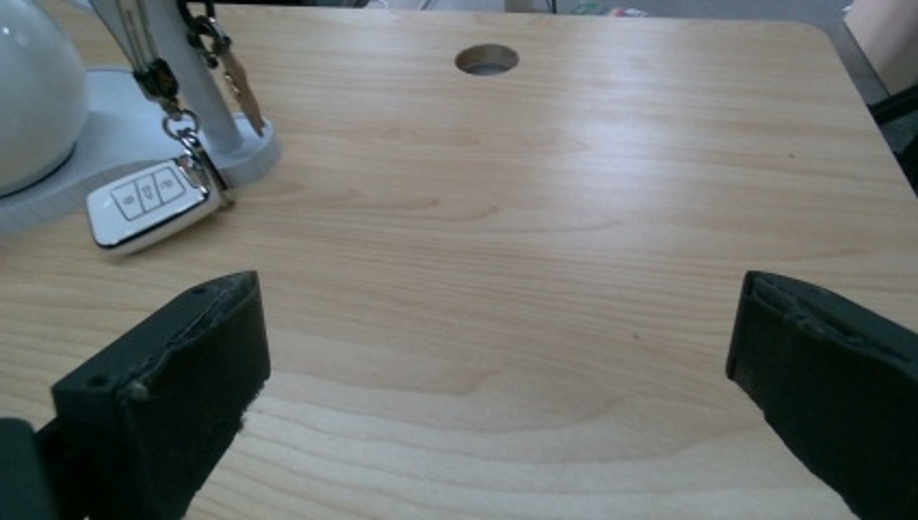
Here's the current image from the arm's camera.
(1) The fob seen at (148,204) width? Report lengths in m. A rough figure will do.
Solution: Around 0.04 m
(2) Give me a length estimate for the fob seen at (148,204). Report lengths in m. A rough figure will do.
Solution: Around 0.06 m
